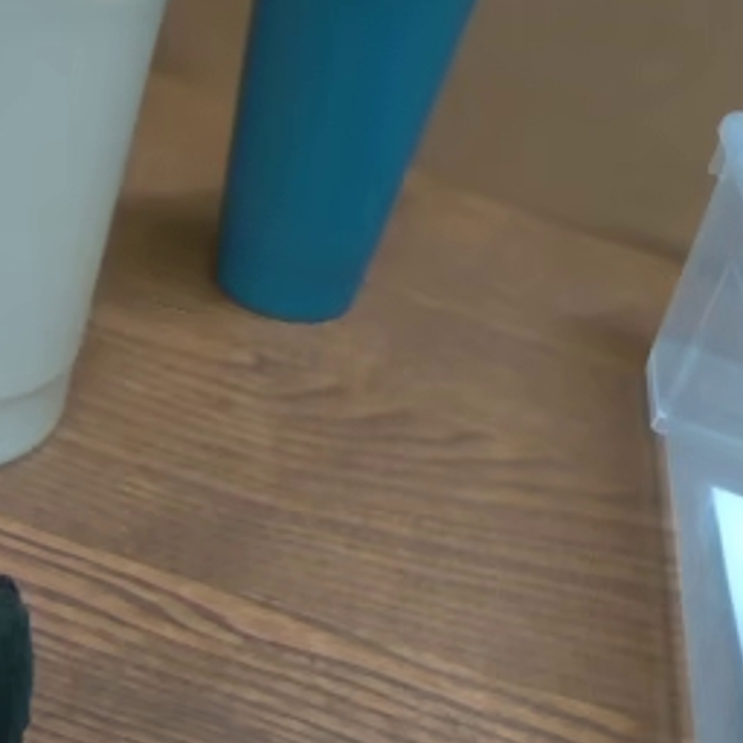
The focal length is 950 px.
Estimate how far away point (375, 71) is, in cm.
35.6
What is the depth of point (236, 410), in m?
0.360
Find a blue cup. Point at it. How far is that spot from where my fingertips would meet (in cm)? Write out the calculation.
Where the fingertips would meet: pixel (491, 626), depth ≈ 9.5 cm
Blue cup: pixel (364, 1), depth ≈ 34.0 cm
Ahead = object depth - fingertip depth = 34.0 - 9.5 = 24.5 cm
Right of the fingertips ≈ -4.9 cm
Down from the fingertips ≈ -13.9 cm
Total distance = sqrt(ahead^2 + right^2 + down^2) = sqrt(24.5^2 + (-4.9)^2 + (-13.9)^2) = 28.6 cm
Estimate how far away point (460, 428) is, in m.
0.398
